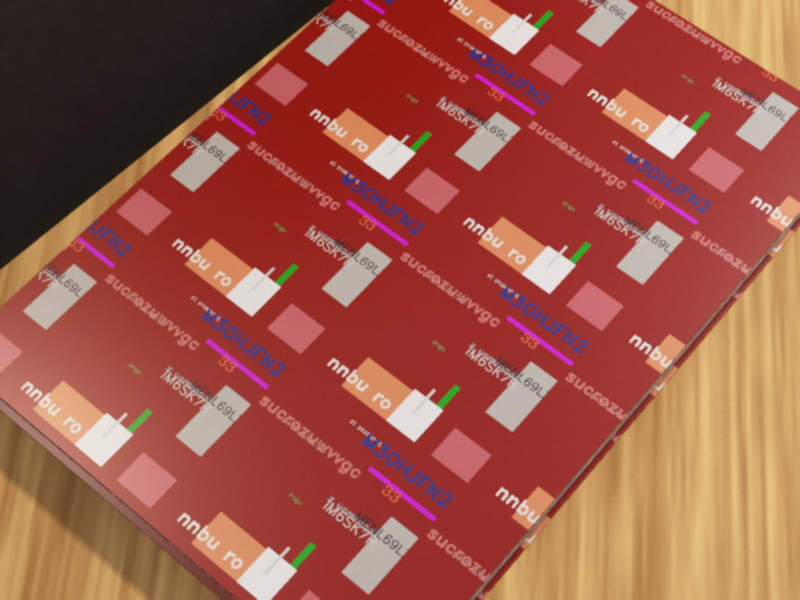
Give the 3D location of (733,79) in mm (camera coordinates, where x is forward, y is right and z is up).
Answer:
(442, 90, 60)

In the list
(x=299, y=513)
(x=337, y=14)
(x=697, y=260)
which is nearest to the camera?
(x=299, y=513)

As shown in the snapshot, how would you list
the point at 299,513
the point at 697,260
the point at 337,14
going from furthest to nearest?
the point at 337,14 > the point at 697,260 > the point at 299,513

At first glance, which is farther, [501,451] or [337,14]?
[337,14]

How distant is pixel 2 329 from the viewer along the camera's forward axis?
0.406 metres

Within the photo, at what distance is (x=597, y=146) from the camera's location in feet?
1.416

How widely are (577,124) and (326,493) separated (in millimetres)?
124

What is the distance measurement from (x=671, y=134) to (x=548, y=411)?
89 mm

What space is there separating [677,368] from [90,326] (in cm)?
14.8

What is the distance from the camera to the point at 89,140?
42.3 centimetres

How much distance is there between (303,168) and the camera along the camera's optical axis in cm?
42.8

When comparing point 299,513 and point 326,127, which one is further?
point 326,127

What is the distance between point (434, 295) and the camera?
1.345 feet

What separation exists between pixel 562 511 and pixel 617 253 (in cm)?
6.8

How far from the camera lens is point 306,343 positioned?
1.325ft

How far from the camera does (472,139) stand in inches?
17.03

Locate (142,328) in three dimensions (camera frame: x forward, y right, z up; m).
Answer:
(0.406, -0.064, -0.007)

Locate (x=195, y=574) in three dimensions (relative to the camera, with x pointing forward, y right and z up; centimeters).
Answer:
(38.9, -4.9, -6.5)

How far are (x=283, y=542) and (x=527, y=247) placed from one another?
0.099m

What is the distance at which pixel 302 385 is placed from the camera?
15.68 inches

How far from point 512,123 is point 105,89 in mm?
107

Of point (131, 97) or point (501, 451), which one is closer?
point (501, 451)

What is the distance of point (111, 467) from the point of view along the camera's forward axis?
0.388 metres
